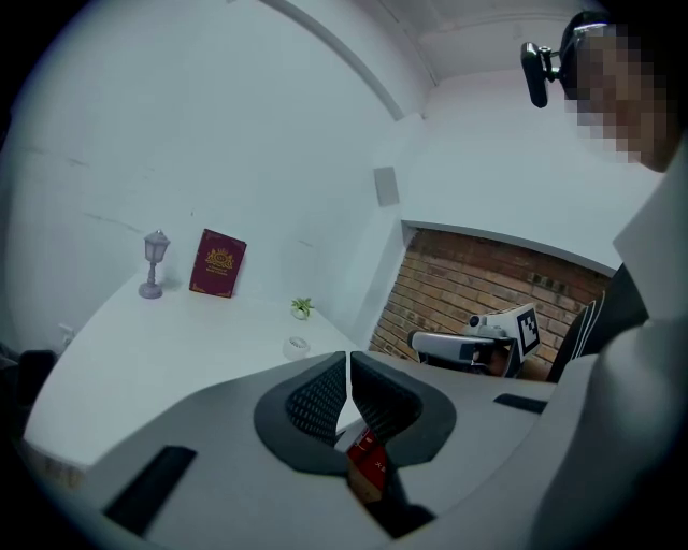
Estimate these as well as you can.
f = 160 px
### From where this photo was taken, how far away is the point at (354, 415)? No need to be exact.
Its depth is about 28 cm.

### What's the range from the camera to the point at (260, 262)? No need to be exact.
That's 63 cm.

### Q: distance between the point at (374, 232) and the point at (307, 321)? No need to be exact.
~63 cm

